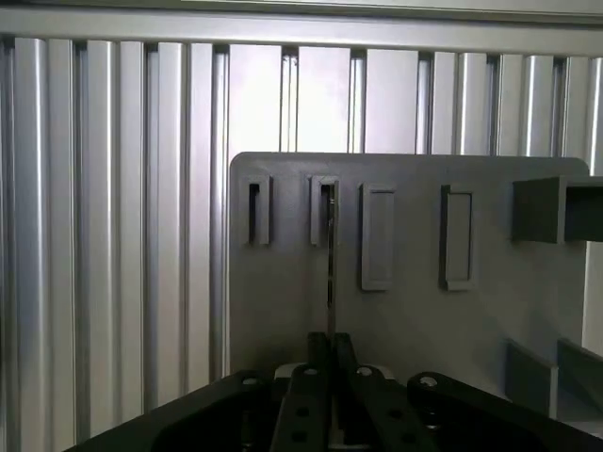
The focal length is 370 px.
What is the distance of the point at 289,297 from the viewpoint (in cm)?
20.9

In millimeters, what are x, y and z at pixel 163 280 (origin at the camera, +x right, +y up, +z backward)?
(-80, -29, -216)

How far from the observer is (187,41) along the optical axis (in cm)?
21.1

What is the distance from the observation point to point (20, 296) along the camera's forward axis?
0.213 meters

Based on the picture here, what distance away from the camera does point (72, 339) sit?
0.215 m

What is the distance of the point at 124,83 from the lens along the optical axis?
211 mm

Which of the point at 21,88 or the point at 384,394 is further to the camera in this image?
the point at 21,88

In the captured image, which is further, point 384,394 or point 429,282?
point 429,282

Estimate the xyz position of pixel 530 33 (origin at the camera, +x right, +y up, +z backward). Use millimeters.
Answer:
(136, 116, -217)

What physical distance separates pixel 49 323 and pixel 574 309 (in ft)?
1.011

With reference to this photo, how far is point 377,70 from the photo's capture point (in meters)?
0.215

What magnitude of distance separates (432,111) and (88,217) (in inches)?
8.31

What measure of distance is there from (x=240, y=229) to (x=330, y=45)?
0.120m

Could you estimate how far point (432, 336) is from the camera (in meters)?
0.213

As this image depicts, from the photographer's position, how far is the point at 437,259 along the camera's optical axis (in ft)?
0.691

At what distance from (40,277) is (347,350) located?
18.7 centimetres

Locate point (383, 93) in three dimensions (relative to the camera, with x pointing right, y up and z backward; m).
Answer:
(0.048, 0.080, -0.216)

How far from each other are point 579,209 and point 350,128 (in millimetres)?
134

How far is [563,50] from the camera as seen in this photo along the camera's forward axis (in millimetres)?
217

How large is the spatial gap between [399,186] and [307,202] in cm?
5.3
